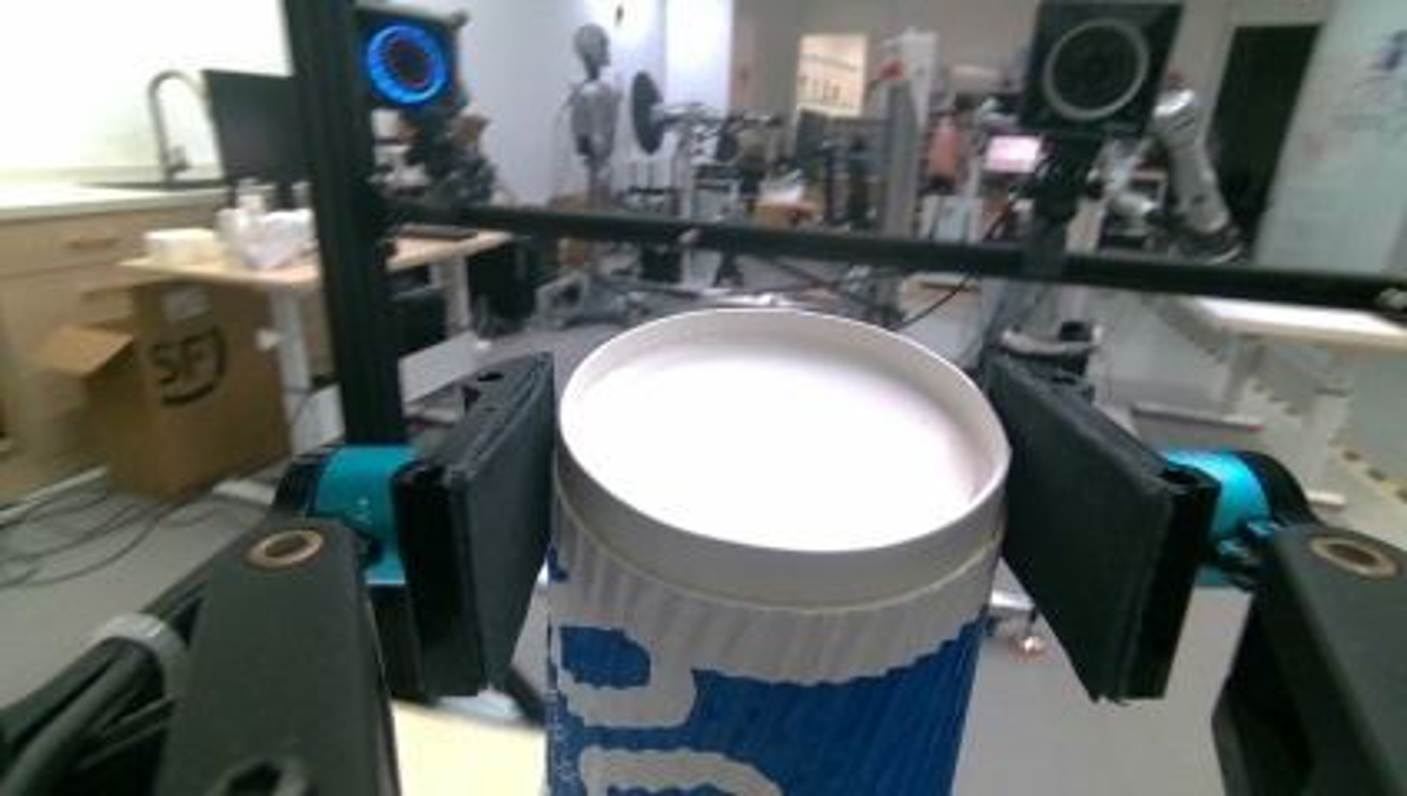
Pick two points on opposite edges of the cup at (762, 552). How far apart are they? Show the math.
Real span ≈ 5.2 cm
Edge pixels: (549, 552), (997, 552)
Apparent span = 997 − 549 = 448 px
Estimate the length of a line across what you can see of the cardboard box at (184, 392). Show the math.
Real span ≈ 61.6 cm
Edge pixels: (133, 289), (226, 476)
Apparent span = √((226 − 133)² + (476 − 289)²) = 209 px
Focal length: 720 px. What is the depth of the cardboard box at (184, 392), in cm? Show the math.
Depth = focal length × real span ÷ apparent span = 720 × 61.6 ÷ 209 = 212.2 cm
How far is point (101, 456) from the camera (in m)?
2.156
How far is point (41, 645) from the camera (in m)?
1.552
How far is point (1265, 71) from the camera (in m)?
5.720
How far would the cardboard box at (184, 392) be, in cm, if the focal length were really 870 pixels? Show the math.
Depth = focal length × real span ÷ apparent span = 870 × 61.6 ÷ 209 = 256.4 cm
